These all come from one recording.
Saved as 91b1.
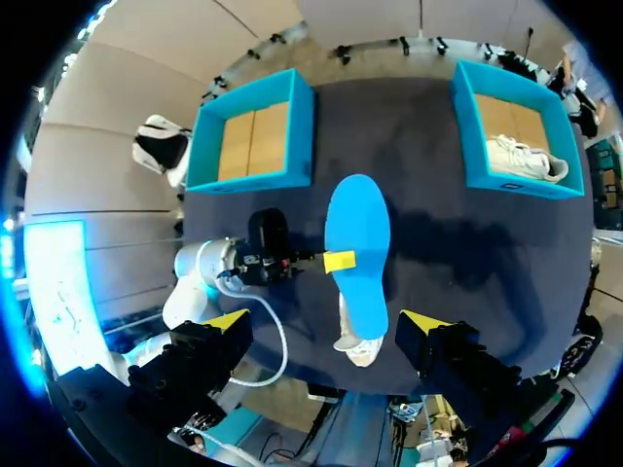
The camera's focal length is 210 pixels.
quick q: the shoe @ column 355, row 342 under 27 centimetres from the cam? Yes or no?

No

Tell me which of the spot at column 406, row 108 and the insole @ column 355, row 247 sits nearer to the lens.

The insole @ column 355, row 247

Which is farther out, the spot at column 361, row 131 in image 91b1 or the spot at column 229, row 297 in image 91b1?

The spot at column 229, row 297 in image 91b1

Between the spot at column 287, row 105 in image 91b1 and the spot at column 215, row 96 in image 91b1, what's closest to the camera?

The spot at column 287, row 105 in image 91b1

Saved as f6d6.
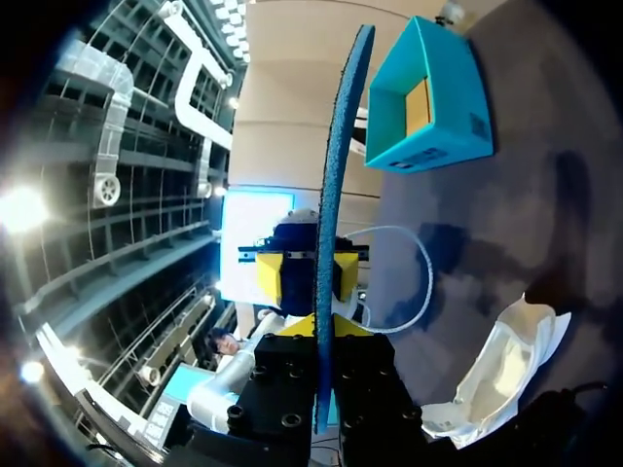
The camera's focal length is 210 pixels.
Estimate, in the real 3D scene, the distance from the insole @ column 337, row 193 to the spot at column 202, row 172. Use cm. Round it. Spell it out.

Six hundred thirty-nine centimetres

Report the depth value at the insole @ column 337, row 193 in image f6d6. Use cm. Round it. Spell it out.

Eight centimetres

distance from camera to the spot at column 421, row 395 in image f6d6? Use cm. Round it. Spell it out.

Thirty-five centimetres

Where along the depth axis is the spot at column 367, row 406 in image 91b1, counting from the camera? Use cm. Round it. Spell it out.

Seventy centimetres

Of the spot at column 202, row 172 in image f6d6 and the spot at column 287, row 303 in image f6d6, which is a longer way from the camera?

The spot at column 202, row 172 in image f6d6

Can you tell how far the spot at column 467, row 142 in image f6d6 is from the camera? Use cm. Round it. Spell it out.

Twenty-four centimetres

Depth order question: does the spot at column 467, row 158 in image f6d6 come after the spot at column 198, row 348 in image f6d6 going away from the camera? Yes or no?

No

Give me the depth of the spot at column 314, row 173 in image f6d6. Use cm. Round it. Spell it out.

One hundred eighty-nine centimetres

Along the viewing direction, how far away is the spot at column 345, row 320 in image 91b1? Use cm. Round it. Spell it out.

Forty-four centimetres

